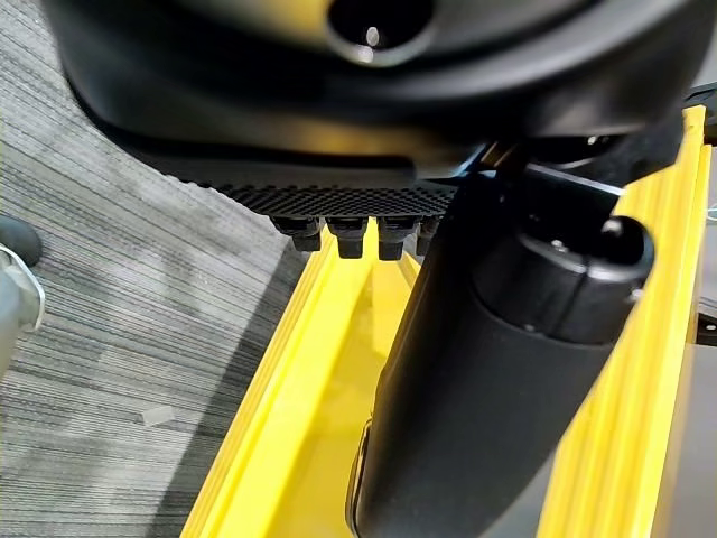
Point (102, 305) appears at a camera distance of 50 cm.
Out of point (157, 483) and point (422, 161), closest to the camera is point (422, 161).
The additional distance from the camera to point (109, 447), beyond point (446, 460), is 43 cm.
Between point (39, 340) and point (539, 387), the object deeper in the scene is point (39, 340).
